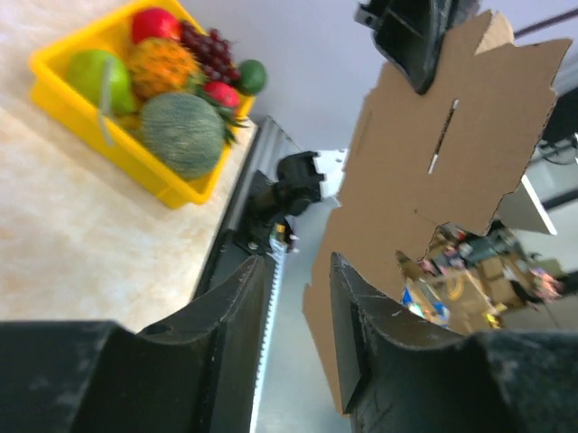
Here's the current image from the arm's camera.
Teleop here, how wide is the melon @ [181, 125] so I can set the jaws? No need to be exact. ~113 mm
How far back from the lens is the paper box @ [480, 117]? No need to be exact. ~155 mm
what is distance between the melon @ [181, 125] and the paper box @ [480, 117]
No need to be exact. ~361 mm
